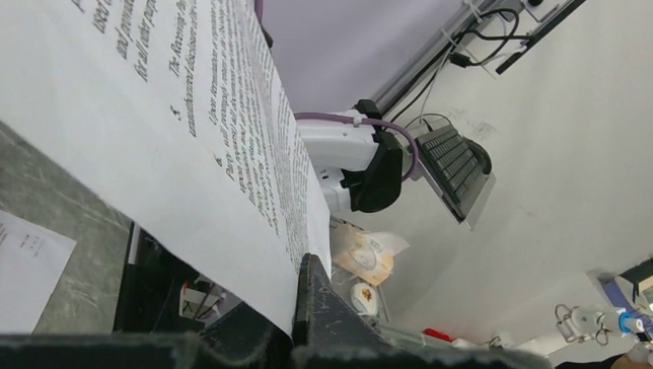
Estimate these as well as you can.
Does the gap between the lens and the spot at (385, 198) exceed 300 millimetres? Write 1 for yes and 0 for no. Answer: 1
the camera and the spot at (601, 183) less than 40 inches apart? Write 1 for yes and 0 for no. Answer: 0
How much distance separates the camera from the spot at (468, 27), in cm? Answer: 72.9 centimetres
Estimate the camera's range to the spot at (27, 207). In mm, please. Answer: 582 millimetres
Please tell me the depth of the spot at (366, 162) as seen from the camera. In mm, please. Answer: 532 millimetres
